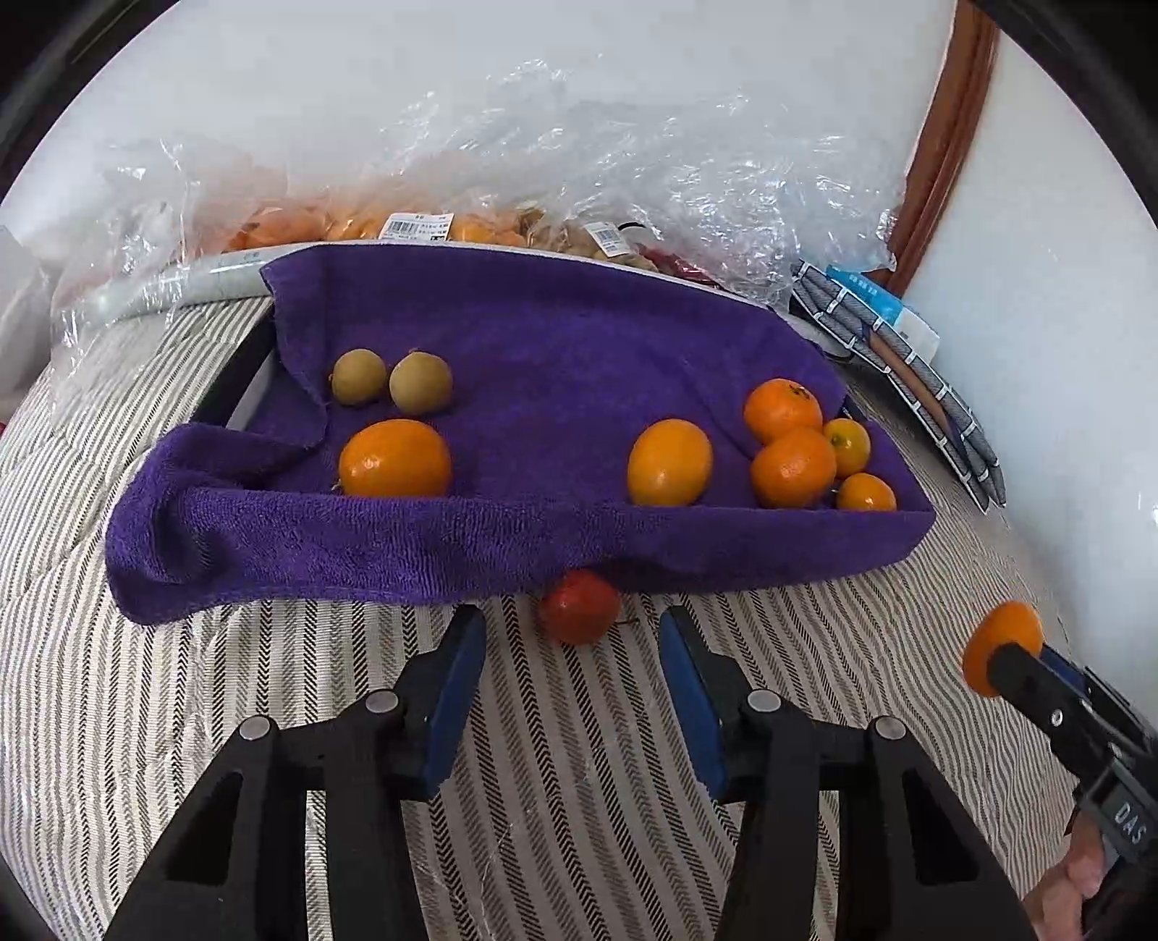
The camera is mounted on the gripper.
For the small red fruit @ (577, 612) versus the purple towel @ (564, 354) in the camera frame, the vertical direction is down.
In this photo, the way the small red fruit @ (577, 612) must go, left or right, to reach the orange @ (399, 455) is left.
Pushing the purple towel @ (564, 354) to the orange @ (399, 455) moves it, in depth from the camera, closer
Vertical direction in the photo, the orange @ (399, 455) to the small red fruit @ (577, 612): down.
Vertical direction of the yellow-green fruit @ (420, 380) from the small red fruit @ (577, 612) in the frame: up
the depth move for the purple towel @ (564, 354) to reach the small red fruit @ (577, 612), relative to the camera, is closer
